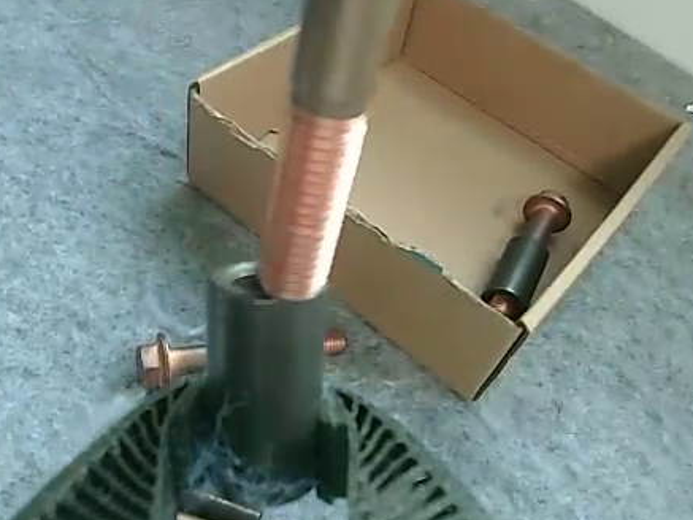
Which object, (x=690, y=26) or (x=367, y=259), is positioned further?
(x=690, y=26)

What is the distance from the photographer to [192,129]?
27.3 cm

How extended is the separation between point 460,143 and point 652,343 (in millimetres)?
125

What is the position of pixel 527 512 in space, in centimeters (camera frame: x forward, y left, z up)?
(24.0, -5.9, -8.3)

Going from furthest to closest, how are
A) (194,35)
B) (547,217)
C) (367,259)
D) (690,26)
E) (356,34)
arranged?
1. (690,26)
2. (194,35)
3. (547,217)
4. (367,259)
5. (356,34)

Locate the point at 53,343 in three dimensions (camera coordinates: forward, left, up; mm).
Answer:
(241, 101, -29)

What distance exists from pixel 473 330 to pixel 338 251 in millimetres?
56

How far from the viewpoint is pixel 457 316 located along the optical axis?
0.779 ft

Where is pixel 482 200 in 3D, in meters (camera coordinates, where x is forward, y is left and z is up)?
(0.327, -0.061, 0.027)

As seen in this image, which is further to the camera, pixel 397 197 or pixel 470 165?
pixel 470 165

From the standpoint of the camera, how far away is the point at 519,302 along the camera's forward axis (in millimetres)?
275

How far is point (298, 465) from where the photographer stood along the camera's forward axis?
0.347ft

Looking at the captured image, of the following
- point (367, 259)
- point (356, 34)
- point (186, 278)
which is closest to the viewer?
point (356, 34)

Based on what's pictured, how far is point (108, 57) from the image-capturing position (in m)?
0.34

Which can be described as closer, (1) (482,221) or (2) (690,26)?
(1) (482,221)

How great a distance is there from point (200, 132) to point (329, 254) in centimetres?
20.0

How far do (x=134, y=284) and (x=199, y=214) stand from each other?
0.04 metres

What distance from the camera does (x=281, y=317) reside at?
8.7cm

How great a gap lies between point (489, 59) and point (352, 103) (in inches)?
11.72

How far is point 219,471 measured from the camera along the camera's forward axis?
10.6 centimetres

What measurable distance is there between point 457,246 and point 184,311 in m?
0.12

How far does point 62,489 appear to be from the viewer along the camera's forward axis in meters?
0.09

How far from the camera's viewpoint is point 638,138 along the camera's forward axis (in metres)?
0.33
